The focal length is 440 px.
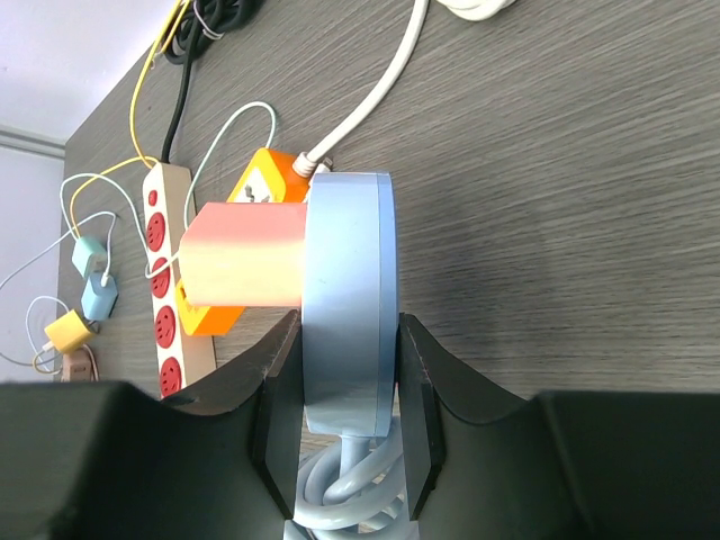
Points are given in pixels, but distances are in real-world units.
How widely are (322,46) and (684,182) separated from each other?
238 millimetres

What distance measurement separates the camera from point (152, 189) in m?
0.415

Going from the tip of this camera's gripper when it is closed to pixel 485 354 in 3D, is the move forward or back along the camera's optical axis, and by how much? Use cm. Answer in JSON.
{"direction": "forward", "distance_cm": 5.5}

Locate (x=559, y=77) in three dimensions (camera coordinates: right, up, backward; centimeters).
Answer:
(8.6, 8.4, -19.0)

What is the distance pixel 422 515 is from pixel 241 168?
0.322 meters

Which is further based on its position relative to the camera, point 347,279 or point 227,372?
point 347,279

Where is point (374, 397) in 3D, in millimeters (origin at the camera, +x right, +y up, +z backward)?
(4, -38, -130)

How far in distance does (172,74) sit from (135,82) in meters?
0.115

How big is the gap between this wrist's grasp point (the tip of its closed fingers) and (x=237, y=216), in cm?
5.5

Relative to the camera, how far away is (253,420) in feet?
0.238

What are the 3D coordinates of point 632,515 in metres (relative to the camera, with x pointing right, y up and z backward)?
(0.018, -0.016, -0.029)

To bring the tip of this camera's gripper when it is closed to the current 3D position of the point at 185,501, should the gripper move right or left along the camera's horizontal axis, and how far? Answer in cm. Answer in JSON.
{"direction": "left", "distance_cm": 1.9}

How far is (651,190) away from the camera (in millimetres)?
164

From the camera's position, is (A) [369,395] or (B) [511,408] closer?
(B) [511,408]

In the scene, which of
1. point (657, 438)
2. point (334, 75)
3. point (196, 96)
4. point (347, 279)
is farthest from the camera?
point (196, 96)

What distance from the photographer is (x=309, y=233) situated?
13.1 cm

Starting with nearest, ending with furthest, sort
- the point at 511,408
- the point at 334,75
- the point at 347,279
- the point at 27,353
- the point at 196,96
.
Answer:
the point at 511,408, the point at 347,279, the point at 334,75, the point at 196,96, the point at 27,353

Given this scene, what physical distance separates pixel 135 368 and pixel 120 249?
15.3 centimetres

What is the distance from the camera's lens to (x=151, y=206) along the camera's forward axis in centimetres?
41.4

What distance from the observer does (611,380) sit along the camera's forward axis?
0.168 m

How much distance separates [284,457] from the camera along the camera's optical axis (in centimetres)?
10.0

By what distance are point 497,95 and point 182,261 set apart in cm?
16.2

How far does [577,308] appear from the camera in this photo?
0.179m

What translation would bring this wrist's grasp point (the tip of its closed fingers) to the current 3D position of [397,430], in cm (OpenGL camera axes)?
(1.5, -3.8, -0.4)

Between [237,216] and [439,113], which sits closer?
[237,216]

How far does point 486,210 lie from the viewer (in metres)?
0.210

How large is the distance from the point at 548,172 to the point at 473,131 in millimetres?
46
